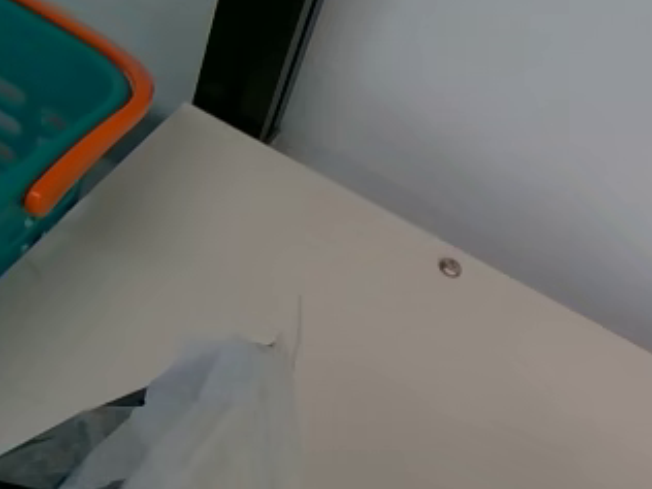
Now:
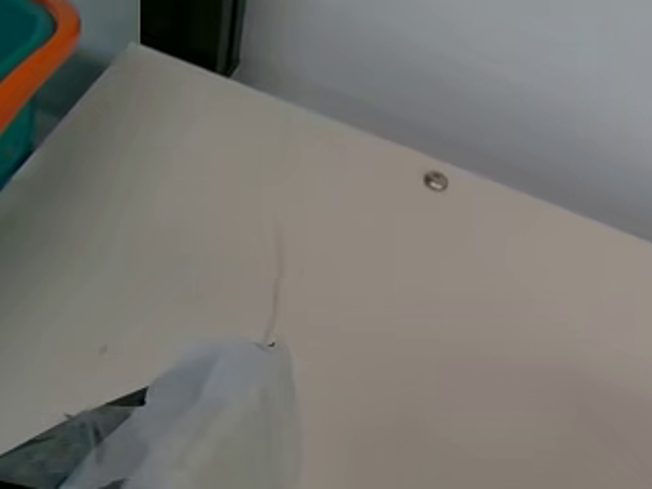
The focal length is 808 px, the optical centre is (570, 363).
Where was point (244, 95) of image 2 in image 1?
[278, 162]
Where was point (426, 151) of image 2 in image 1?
[442, 236]
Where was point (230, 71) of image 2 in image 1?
[270, 138]
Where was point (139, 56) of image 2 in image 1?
[189, 115]
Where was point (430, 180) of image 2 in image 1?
[444, 266]
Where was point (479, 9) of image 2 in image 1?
[513, 116]
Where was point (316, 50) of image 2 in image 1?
[355, 129]
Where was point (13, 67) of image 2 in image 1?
[91, 127]
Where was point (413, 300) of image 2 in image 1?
[418, 378]
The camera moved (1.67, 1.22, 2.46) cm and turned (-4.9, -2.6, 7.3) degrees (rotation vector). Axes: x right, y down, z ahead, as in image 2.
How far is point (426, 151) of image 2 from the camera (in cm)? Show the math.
In image 1: (442, 236)
Lens distortion: small
Corrected for the turn = (442, 236) rotated by (4.9, 2.6, -7.3) degrees = (458, 181)
Shift in x = 458 - 426 = 32 px
Pixels from centre = 458 - 570 = -112 px
Depth = (focal length * move right - pixels from centre * move ahead) / shift = (808 * 1.67 - (-112) * 2.46) / 32 = (1349.36 - (-275.52)) / 32 = 1624.88 / 32 = 50.8 cm
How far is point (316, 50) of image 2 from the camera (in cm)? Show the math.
In image 1: (355, 129)
Lens distortion: small
Corrected for the turn = (355, 129) rotated by (4.9, 2.6, -7.3) degrees = (356, 83)
Shift in x = 356 - 316 = 40 px
Pixels from centre = 356 - 570 = -214 px
Depth = (focal length * move right - pixels from centre * move ahead) / shift = (808 * 1.67 - (-214) * 2.46) / 40 = (1349.36 - (-526.44)) / 40 = 1875.8 / 40 = 46.9 cm
